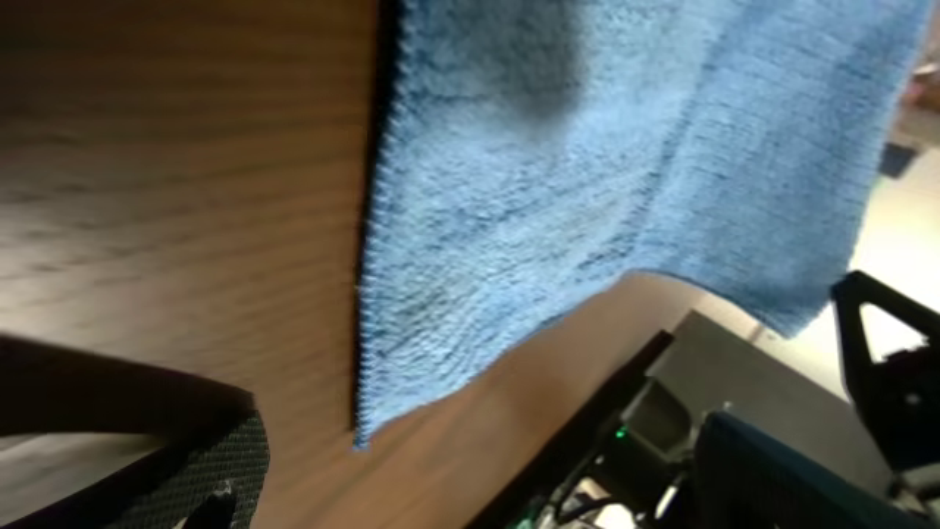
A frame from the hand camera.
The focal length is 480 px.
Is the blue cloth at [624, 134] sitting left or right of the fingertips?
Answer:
Right
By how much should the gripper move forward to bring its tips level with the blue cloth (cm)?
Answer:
~8.7cm
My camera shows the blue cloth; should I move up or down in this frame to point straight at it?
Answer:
Up
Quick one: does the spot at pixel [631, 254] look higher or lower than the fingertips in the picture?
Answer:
Higher
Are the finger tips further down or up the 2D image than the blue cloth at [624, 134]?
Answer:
Down
